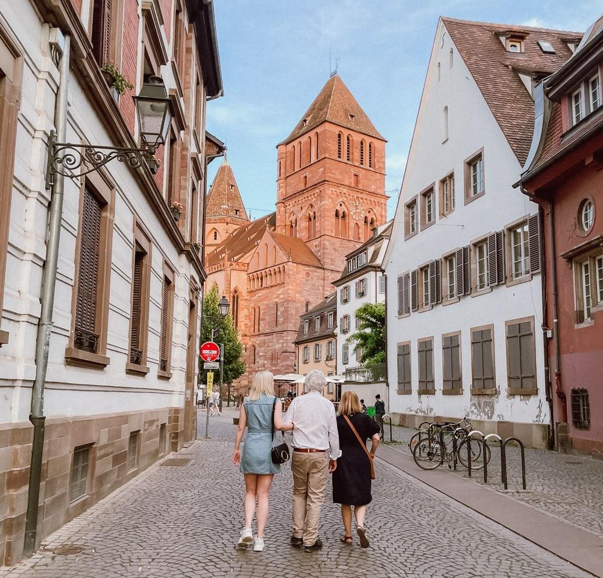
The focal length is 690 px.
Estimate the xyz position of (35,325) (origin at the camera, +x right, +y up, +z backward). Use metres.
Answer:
(-2.36, -0.32, -6.18)

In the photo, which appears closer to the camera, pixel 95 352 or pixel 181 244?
pixel 95 352

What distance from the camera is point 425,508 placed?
8.80 m

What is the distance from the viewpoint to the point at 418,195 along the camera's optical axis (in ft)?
85.1

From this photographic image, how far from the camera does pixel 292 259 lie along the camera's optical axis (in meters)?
76.3

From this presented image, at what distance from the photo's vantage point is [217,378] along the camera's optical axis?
6656 cm

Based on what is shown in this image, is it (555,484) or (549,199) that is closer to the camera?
(555,484)

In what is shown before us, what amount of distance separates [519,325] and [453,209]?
5.63 meters

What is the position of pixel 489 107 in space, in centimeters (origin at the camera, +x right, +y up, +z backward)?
(561, 541, -2066)

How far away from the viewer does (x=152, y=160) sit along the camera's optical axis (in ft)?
25.1

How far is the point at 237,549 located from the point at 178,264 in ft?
35.8

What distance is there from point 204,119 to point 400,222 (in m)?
9.43

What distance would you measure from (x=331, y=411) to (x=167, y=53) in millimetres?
10163

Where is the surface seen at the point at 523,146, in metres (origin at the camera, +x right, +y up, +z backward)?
(6.19, 3.95, -19.33)

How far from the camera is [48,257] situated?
6.31 meters

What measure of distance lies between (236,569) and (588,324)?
12.0 m

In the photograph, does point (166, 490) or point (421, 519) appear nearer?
point (421, 519)

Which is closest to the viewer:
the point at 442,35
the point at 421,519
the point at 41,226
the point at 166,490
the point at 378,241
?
the point at 41,226

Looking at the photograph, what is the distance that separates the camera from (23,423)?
583cm

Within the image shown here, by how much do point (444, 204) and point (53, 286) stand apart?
19.1 metres

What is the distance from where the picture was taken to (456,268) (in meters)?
22.4

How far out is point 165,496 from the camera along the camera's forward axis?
9320 mm

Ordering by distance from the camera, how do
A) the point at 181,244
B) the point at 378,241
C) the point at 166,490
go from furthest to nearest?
the point at 378,241 → the point at 181,244 → the point at 166,490
